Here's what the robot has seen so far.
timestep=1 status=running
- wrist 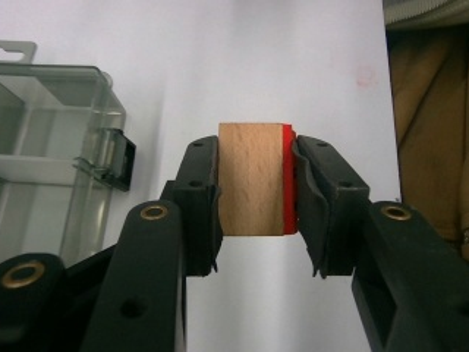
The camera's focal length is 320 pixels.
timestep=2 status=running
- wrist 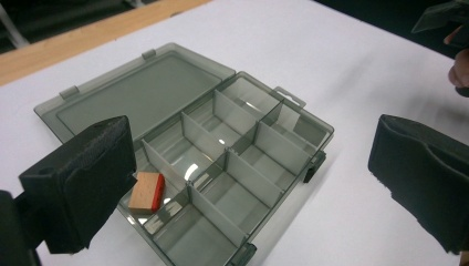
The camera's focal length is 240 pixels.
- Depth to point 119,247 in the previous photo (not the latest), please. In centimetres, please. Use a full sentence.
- In camera coordinates, point 119,247 in the previous photo (not the latest) has a depth of 6.4 centimeters.
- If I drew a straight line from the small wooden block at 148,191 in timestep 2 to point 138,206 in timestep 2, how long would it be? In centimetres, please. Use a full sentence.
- The actual distance between the small wooden block at 148,191 in timestep 2 and point 138,206 in timestep 2 is close to 1.5 centimeters.
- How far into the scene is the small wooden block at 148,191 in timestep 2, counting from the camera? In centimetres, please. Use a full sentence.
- The small wooden block at 148,191 in timestep 2 lies at roughly 21.6 centimeters from the camera.
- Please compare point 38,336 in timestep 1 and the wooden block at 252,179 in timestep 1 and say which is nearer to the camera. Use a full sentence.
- Of point 38,336 in timestep 1 and the wooden block at 252,179 in timestep 1, the shallower in depth is point 38,336 in timestep 1.
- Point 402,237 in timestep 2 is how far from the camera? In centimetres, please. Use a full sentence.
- The camera sees point 402,237 in timestep 2 at a depth of 23.0 centimeters.
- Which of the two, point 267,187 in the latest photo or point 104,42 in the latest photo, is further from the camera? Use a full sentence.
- In terms of distance to the camera, between point 267,187 in the latest photo and point 104,42 in the latest photo the larger belongs to point 104,42 in the latest photo.
